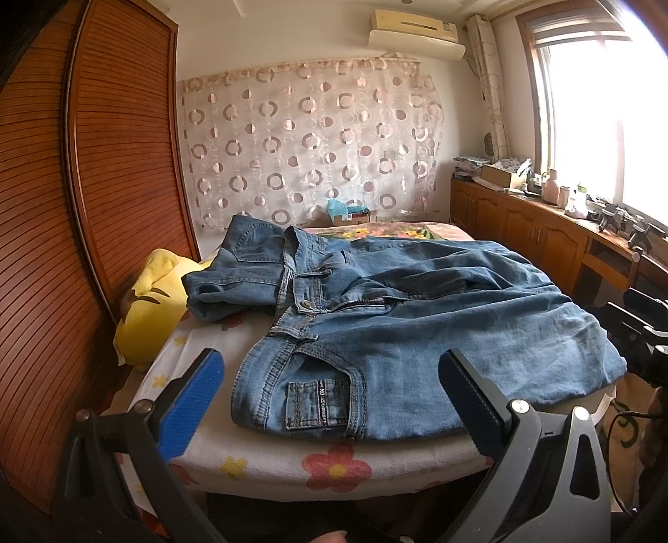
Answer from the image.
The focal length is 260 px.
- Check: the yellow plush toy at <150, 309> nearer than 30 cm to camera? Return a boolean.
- False
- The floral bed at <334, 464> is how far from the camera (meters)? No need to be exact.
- Depth: 0.17 m.
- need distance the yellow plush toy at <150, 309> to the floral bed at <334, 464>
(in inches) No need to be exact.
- They're about 22 in apart.
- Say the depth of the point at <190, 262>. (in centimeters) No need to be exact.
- Looks like 73 cm.
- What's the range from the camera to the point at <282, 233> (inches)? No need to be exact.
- Roughly 21 in.
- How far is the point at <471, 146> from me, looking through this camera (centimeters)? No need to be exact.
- It's roughly 199 cm from the lens.
